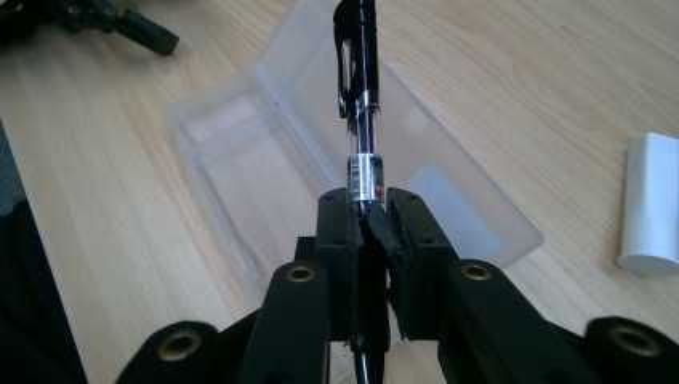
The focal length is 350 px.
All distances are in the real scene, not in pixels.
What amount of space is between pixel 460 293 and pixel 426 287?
12 millimetres

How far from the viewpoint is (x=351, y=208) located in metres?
0.096

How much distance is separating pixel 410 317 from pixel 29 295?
1.161 feet

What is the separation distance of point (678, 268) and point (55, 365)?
0.426 meters

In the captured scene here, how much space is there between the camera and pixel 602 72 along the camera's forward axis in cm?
26.8

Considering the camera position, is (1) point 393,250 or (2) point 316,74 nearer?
(1) point 393,250

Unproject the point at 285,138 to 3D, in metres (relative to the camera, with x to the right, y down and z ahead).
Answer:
(-0.038, -0.039, 0.253)

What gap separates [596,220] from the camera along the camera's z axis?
0.219m

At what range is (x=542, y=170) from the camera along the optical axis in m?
0.235

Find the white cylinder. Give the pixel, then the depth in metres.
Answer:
[652,202], 0.200 metres

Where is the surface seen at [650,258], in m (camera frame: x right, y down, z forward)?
(0.170, 0.036, 0.188)

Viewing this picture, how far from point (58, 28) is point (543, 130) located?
1.368 ft

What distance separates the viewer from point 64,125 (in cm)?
26.5

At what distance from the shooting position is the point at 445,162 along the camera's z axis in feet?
0.577

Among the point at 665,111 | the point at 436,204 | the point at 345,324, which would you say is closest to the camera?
the point at 345,324

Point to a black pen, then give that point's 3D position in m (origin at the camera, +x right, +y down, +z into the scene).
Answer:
(361, 104), at (0.006, -0.025, 0.101)

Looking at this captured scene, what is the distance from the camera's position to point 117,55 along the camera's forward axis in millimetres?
294

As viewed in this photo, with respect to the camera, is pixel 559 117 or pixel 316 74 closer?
pixel 316 74

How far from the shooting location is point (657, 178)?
20.7 cm

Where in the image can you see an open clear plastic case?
(321, 152)
